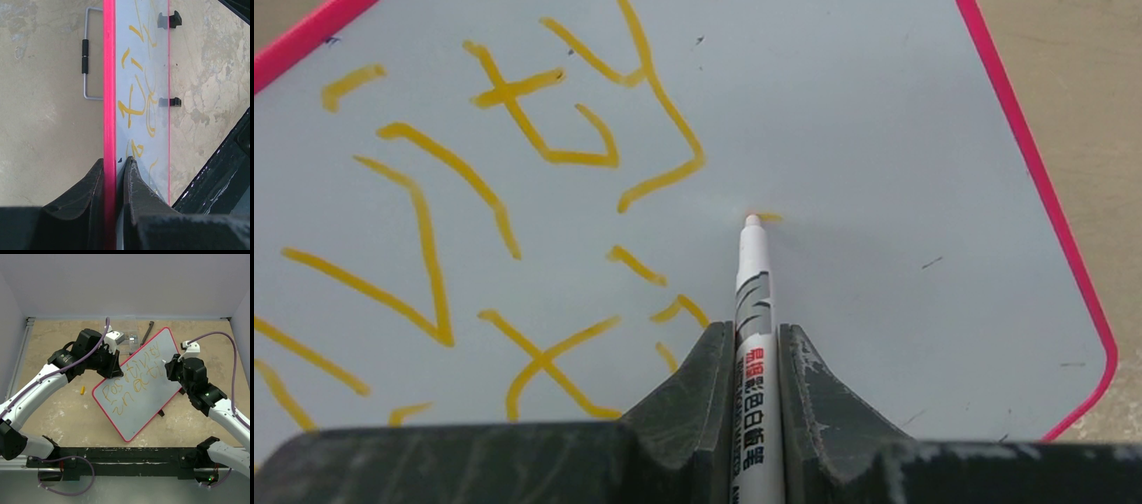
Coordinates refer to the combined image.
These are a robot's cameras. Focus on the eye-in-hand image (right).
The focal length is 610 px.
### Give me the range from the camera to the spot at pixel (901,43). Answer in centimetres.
16.3 cm.

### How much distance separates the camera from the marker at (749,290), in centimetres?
14.4 cm.

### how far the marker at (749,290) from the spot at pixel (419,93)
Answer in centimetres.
8.8 cm.

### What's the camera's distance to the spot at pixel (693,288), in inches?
7.1 in.

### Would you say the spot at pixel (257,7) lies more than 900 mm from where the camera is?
No.

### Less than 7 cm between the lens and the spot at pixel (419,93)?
No.

